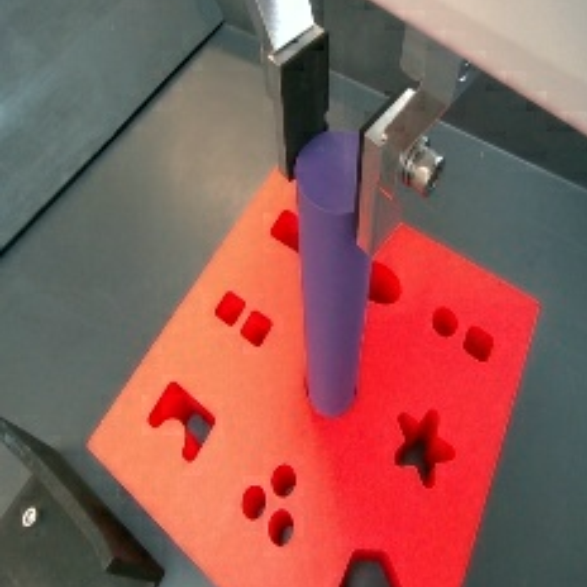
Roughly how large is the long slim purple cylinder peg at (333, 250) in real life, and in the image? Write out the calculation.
Real size ≈ 14.1 cm
Endpoints: (327, 132), (342, 410)
Size in pixels = √((342 - 327)² + (410 - 132)²) = 278 px
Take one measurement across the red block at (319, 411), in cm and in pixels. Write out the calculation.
Real size ≈ 22.5 cm
Endpoints: (170, 324), (483, 506)
Size in pixels = √((483 - 170)² + (506 - 324)²) = 362 px
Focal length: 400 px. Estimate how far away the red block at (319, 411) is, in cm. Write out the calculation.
Depth = focal length × real size / size in pixels = 400 × 22.5 / 362 = 24.9 cm
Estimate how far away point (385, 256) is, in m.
0.304
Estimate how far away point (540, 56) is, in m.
0.063
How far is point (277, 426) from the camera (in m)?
0.254
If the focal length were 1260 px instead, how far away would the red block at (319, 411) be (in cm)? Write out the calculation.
Depth = focal length × real size / size in pixels = 1260 × 22.5 / 362 = 78.3 cm
